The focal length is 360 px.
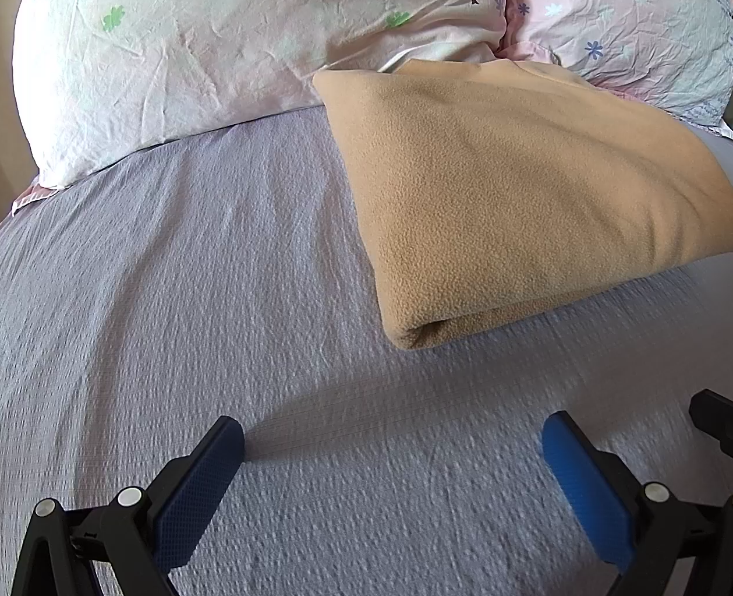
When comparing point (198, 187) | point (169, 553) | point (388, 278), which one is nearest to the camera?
point (169, 553)

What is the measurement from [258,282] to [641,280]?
18.8 centimetres

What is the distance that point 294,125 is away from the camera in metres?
0.261

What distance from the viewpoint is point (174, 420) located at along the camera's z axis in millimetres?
115

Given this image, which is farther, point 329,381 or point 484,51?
point 484,51

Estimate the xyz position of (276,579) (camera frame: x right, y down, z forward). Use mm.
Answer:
(-29, 83, 81)

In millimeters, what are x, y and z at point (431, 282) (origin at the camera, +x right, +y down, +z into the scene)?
(19, -5, 105)

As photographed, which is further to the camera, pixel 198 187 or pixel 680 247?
pixel 198 187

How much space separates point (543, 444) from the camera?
100mm

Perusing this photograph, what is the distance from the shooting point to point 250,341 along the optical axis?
0.135m

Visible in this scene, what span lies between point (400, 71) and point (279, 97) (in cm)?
10.6

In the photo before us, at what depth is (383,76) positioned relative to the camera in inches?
6.83

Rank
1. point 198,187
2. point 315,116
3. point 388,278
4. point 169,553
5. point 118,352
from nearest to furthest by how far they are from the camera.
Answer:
point 169,553, point 388,278, point 118,352, point 198,187, point 315,116

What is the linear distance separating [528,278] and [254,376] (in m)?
0.102

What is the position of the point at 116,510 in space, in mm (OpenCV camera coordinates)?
(-58, 46, 56)

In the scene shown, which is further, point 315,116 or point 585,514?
point 315,116

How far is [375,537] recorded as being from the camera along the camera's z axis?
3.51 inches

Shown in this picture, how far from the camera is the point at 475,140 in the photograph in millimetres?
128

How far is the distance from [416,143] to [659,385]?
0.140m

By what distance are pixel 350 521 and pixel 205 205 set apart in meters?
0.186

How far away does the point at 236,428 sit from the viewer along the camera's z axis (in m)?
0.105

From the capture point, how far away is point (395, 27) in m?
0.246

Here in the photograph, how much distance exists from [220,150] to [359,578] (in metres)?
0.276
